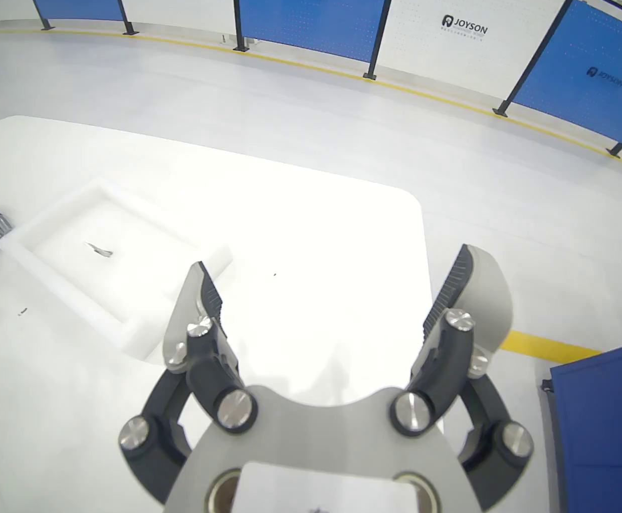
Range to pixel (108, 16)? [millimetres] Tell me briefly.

Looking through the camera, pixel (108, 16) is about 2305 millimetres away.

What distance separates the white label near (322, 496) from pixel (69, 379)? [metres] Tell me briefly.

Going straight from the white label near (322, 496) to pixel (69, 379) covers 0.331 metres.

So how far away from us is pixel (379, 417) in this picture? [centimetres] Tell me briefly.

Looking through the camera, pixel (379, 417) is about 5.8 centimetres away.

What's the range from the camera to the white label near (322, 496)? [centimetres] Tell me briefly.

From the viewpoint of this photo, the white label near (322, 496) is 4.5 centimetres away.

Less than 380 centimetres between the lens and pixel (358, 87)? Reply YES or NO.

YES

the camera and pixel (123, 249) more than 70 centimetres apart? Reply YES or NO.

NO

